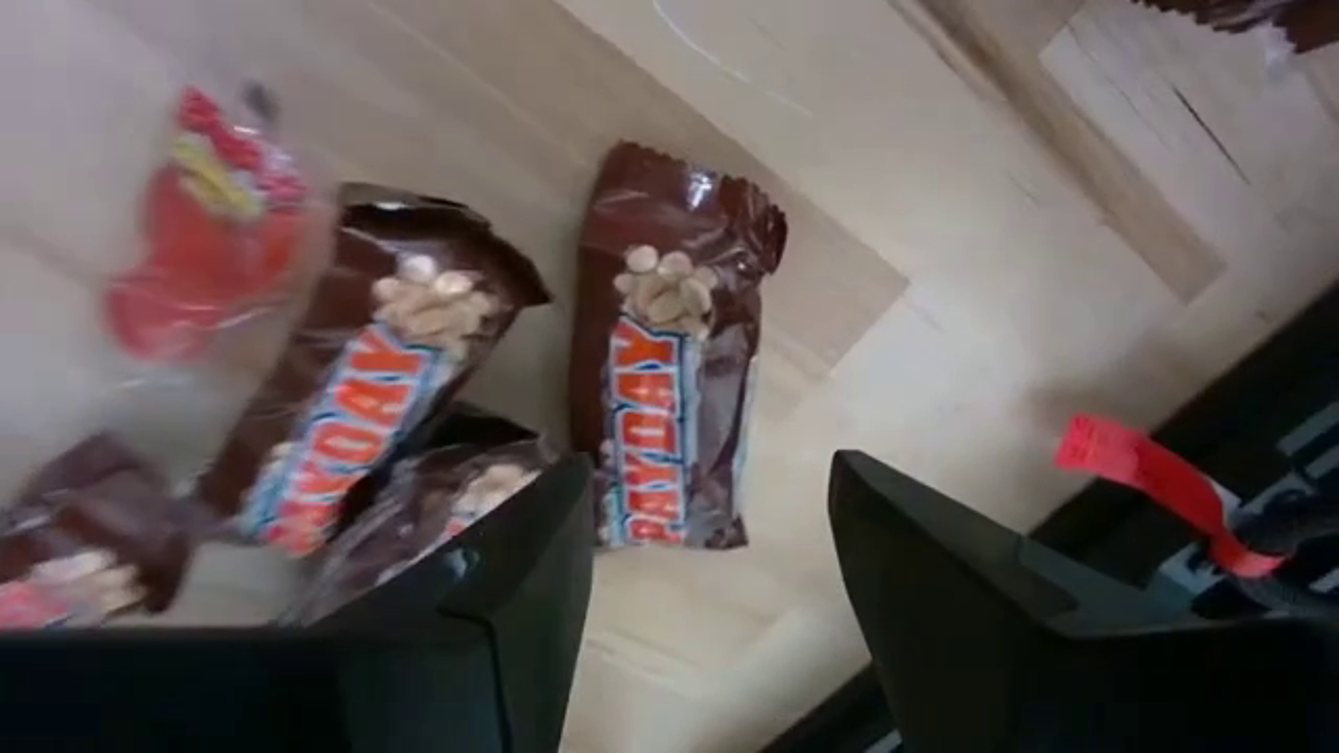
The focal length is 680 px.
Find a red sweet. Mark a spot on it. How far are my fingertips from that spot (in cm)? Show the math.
Where the fingertips would meet: at (733, 490), depth ≈ 10.9 cm
Red sweet: at (210, 220), depth ≈ 12.1 cm
Forward = object depth − fingertip depth = 12.1 − 10.9 = 1.2 cm
Right of the fingertips ≈ -9.3 cm
Down from the fingertips ≈ -4.6 cm
Straight-line distance = √(forward² + right² + down²) = √(1.2² + (-9.3)² + (-4.6)²) = 10.4 cm
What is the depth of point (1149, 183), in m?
0.134
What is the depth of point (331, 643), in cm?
3.5
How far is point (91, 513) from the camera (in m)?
0.134
